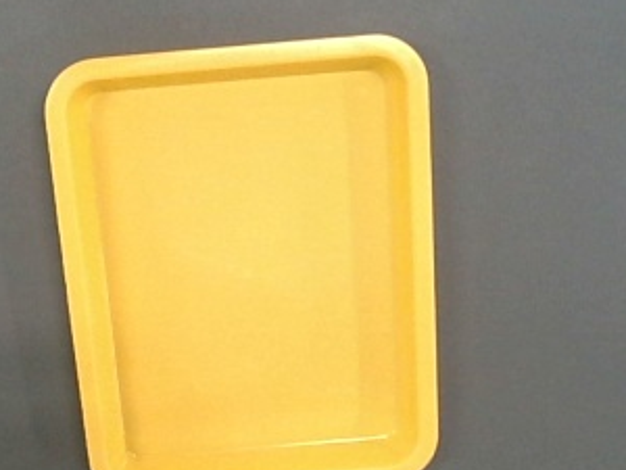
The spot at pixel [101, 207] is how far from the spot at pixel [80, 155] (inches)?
1.7 in
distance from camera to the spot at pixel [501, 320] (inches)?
25.4 in
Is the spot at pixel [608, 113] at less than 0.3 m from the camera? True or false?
false
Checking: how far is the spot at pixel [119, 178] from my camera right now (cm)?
58.0 cm
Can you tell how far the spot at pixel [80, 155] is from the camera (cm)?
55.9 cm
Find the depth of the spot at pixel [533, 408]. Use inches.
26.1 in
